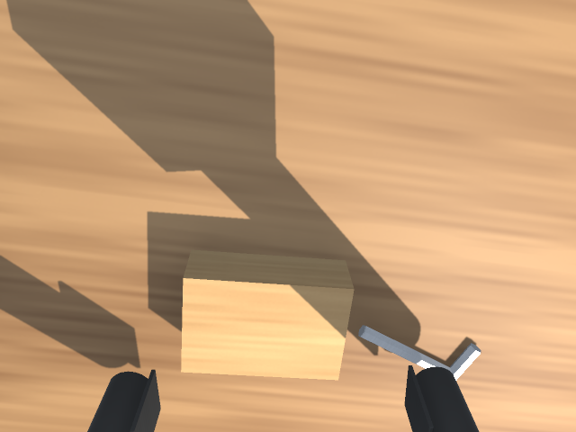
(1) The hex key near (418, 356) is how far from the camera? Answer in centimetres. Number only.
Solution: 16
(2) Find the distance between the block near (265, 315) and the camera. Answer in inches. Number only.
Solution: 5
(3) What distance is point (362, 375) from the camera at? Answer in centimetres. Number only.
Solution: 16
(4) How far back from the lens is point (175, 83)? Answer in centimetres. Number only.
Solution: 12
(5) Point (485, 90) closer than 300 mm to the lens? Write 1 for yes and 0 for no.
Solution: 1
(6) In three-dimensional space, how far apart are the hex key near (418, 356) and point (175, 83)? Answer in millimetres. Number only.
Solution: 105
